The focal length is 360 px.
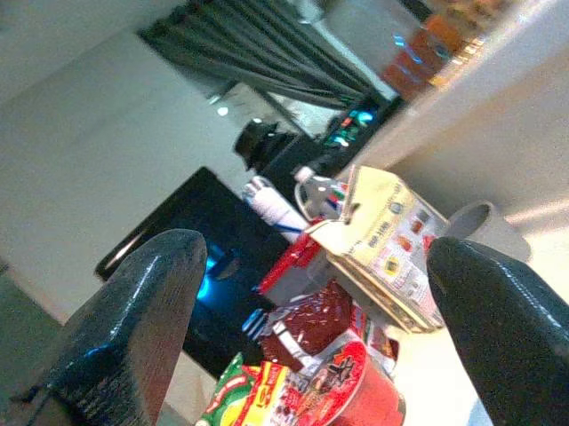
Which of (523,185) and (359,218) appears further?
(359,218)

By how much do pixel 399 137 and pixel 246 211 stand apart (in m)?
0.335

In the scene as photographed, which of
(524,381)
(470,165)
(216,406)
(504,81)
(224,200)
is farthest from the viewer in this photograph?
(224,200)

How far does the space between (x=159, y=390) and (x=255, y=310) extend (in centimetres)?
60.4

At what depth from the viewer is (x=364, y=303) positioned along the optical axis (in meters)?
0.630

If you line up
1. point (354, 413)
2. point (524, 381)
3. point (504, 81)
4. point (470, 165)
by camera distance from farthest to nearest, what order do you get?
point (470, 165) > point (354, 413) > point (504, 81) > point (524, 381)

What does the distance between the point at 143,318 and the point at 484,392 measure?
0.074 metres

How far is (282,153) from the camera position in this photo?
3.636 feet

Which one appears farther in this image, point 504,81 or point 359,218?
point 359,218

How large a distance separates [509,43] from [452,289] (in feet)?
1.109

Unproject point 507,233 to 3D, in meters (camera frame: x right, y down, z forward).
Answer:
(0.290, 0.027, 0.471)

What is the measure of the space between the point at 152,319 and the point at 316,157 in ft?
3.571

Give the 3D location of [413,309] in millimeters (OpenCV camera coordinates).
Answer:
(179, 135, 506)

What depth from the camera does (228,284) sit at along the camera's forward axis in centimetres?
66.7

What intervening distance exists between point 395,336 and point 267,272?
0.829 feet

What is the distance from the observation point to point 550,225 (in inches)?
18.00

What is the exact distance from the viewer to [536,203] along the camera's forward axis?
46.5 cm

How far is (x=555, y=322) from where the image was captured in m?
0.061

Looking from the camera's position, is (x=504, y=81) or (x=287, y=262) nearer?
(x=504, y=81)

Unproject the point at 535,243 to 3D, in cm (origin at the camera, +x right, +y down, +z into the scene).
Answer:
(32.9, 4.0, 47.4)

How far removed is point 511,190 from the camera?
18.72 inches

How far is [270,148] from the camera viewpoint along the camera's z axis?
3.655ft

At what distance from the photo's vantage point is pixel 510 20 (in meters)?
0.326
